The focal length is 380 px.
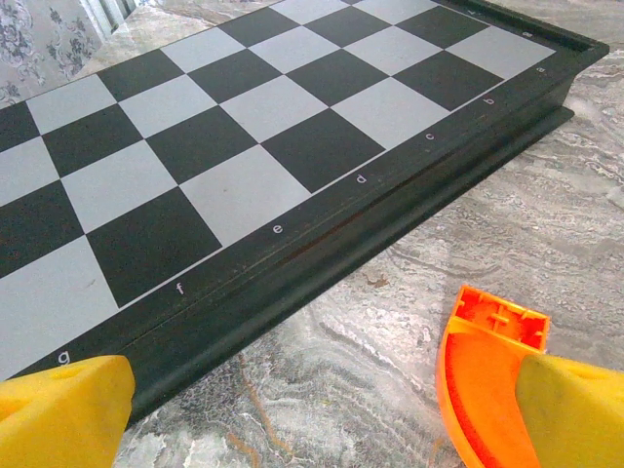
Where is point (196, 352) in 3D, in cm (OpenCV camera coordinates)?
(-4.5, 4.4, 14.4)

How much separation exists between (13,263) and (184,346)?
0.235 ft

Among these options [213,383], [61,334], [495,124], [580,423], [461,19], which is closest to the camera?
[580,423]

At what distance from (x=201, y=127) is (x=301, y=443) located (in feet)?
0.468

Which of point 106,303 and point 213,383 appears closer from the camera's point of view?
point 106,303

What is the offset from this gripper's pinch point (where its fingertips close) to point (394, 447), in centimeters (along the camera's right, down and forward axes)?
(2.6, 3.8, 3.8)

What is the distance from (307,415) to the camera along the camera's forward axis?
0.139m

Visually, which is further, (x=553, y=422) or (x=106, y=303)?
(x=106, y=303)

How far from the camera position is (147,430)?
0.460 feet

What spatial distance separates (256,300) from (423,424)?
0.247 ft

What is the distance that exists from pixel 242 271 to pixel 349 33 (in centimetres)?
16.8

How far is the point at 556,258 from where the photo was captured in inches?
6.73

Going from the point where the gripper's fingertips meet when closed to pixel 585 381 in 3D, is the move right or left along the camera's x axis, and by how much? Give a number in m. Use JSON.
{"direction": "right", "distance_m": 0.051}

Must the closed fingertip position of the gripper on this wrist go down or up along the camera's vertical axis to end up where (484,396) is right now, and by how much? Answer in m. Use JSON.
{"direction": "down", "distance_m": 0.019}

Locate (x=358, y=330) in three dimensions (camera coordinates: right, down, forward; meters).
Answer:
(0.017, 0.039, 0.158)

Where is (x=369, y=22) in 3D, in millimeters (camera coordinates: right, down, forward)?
(32, -130, 232)

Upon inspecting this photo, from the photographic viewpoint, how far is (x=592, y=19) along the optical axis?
0.972 ft

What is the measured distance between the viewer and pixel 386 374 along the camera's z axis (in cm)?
14.6

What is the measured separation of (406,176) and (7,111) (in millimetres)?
211

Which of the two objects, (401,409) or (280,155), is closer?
(401,409)

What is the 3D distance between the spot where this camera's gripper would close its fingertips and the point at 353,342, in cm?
6.4

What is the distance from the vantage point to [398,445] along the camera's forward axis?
13.2cm

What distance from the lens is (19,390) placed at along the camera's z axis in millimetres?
74

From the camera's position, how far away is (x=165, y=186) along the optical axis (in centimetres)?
15.9

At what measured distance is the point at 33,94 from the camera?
333mm

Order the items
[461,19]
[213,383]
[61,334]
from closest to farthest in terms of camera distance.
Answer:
1. [61,334]
2. [213,383]
3. [461,19]
